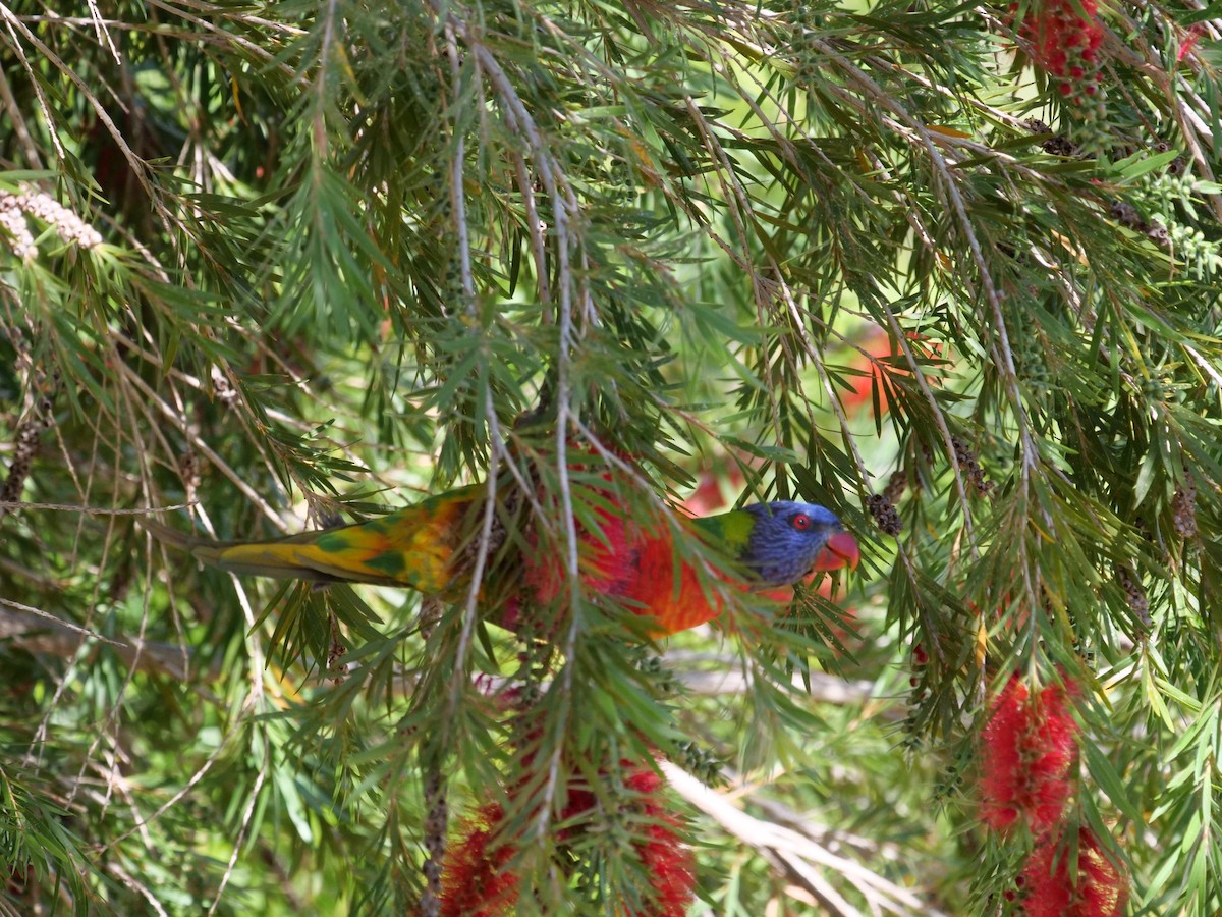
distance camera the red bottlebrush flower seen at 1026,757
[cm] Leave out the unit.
66.5

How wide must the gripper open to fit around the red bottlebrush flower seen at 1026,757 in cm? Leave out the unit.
3.5

